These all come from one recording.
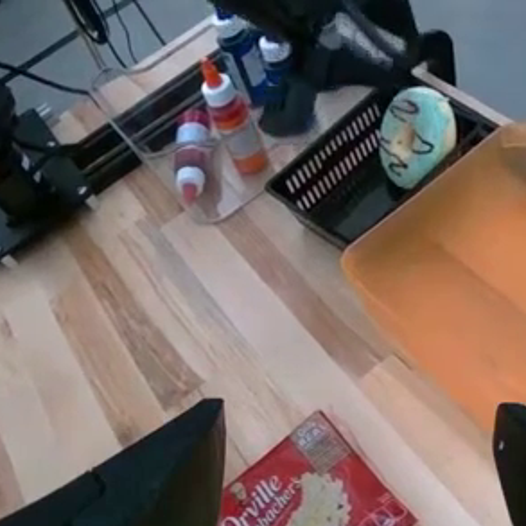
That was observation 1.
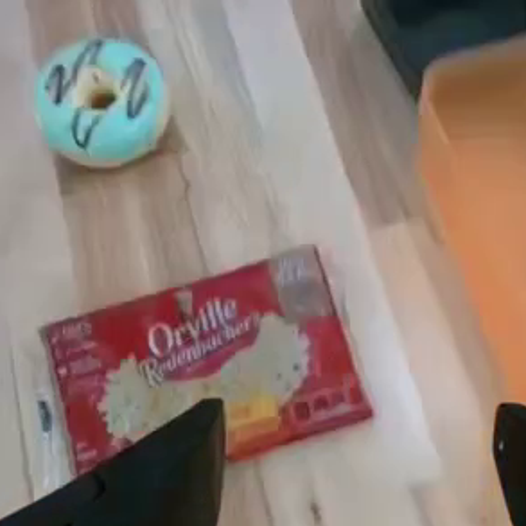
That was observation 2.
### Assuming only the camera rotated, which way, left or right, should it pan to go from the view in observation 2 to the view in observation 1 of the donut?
left

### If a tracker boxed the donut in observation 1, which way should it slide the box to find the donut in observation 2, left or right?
left

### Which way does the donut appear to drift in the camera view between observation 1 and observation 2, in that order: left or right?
left

